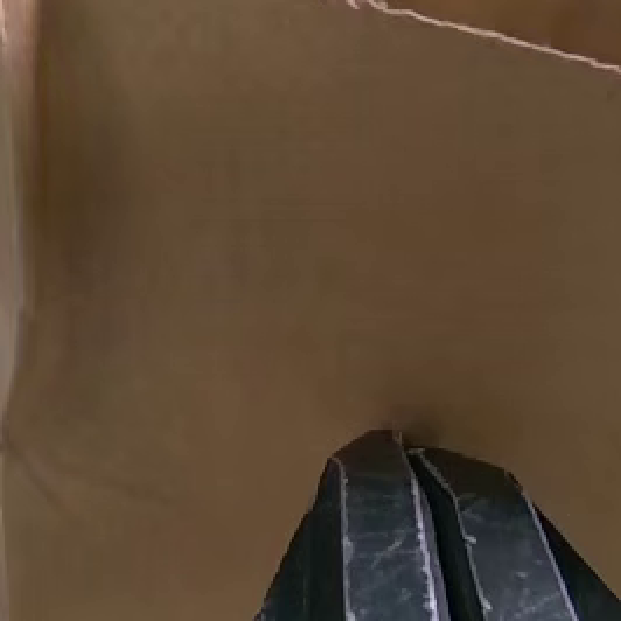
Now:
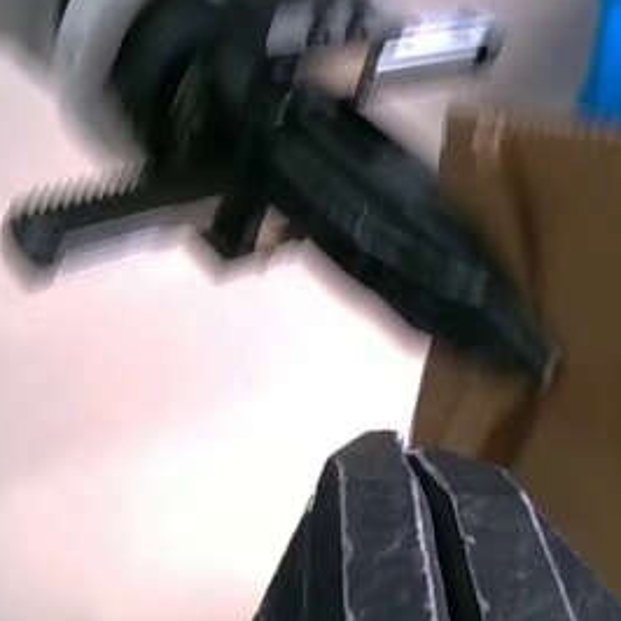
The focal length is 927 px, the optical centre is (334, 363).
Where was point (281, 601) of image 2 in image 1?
on the gripper
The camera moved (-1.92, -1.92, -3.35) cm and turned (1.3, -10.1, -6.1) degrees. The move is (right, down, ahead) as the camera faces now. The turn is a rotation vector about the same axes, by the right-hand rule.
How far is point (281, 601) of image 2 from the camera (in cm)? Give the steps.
Same point in image 1: it moves with the camera, so can't triangulate
Depth by eye ≈ 7.0 cm
